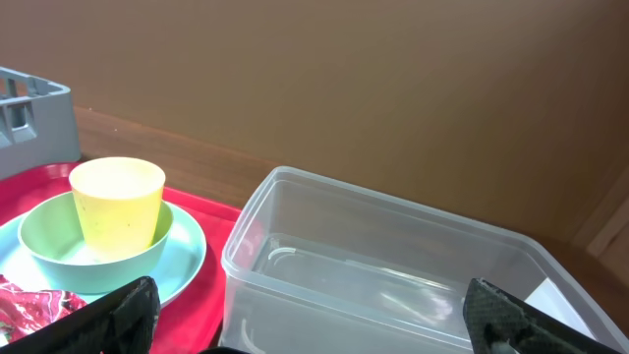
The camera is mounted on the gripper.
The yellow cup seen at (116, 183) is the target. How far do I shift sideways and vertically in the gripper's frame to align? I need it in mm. Shift 173 mm to the left and 50 mm down.
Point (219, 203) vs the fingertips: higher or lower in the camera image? In the camera image, point (219, 203) appears higher than the fingertips.
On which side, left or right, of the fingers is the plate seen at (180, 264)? Left, that's it.
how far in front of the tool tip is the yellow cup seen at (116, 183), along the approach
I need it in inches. Close to 7.0 in.
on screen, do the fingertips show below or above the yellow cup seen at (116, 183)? The fingertips appear below the yellow cup seen at (116, 183) in the photo.
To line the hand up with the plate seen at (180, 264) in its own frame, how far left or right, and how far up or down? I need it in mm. To line the gripper up with the plate seen at (180, 264) in its own frame, it should move 133 mm to the left and 142 mm down.
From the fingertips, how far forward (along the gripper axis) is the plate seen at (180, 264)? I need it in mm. Estimated 182 mm.
